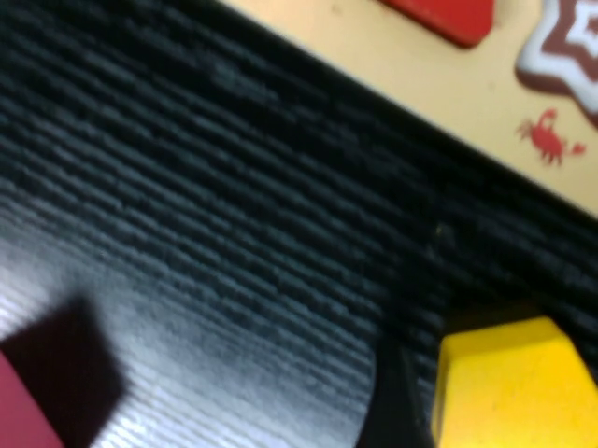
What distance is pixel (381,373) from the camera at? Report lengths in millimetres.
98 millimetres
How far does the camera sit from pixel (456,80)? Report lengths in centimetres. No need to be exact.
11 centimetres
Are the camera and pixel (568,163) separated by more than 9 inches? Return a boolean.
false
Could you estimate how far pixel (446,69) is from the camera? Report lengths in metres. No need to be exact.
0.11 metres
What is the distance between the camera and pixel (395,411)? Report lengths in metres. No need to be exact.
0.08 metres
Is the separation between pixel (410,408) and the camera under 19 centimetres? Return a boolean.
true
